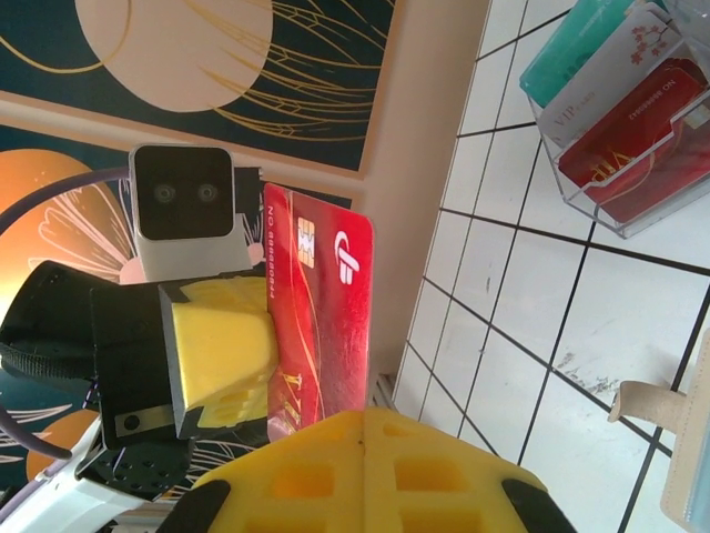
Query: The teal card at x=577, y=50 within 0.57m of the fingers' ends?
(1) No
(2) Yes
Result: 2
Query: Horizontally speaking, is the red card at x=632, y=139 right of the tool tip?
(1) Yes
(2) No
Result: 1
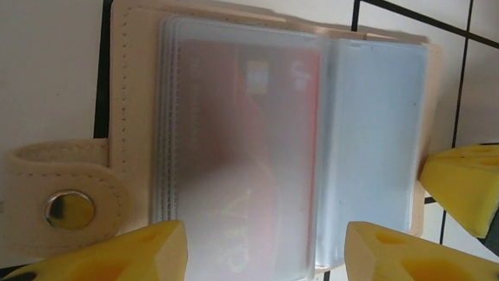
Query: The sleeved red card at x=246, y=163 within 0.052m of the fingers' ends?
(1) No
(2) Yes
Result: 2
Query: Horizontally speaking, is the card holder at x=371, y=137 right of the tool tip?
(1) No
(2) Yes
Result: 2
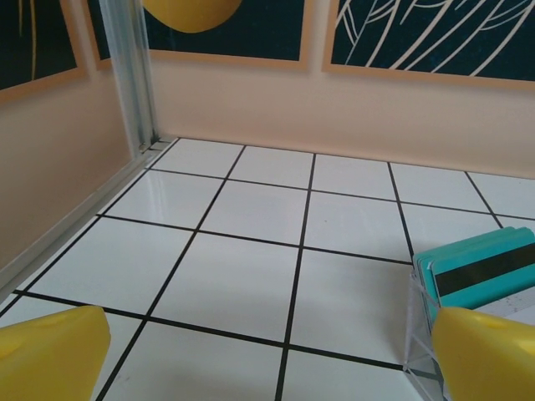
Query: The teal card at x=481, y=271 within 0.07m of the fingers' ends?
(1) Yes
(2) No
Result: 2
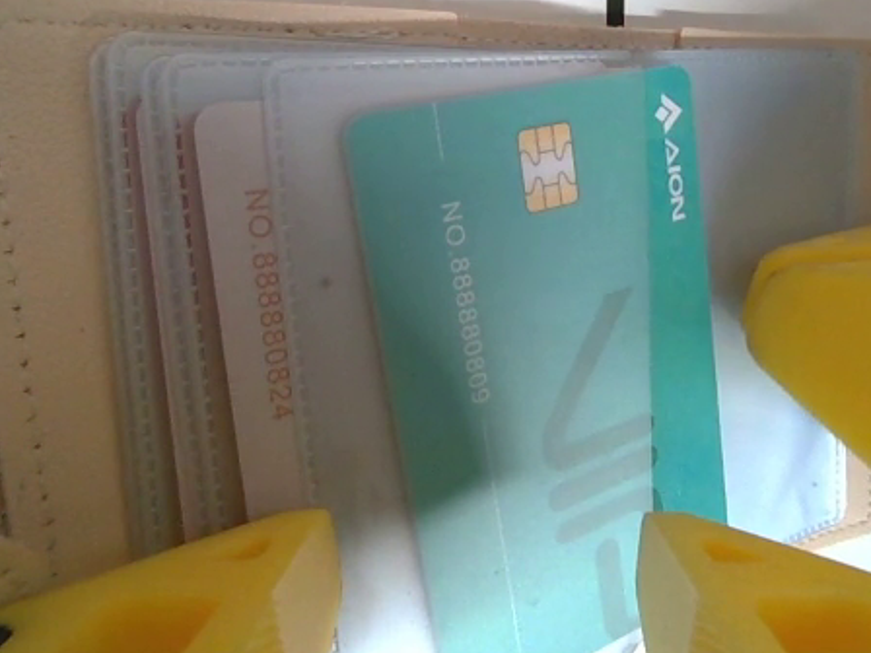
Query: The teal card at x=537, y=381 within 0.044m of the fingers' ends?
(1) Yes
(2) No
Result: 1
